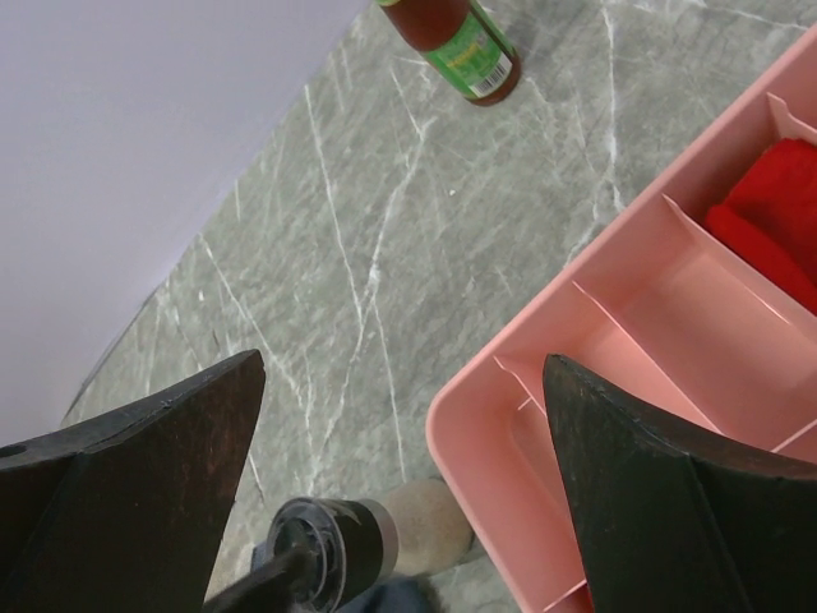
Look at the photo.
**The pink plastic compartment tray at (659, 309), left or right of the fingertips, and how much? Tell me briefly.**
Close to 6 inches to the right.

**is the red sauce bottle at (457, 38) more right than the gripper fingers**
Yes.

**How far does the hand have to reach forward to get level with the pink plastic compartment tray at (659, 309)? Tell me briefly.**
I'd say 4 inches.

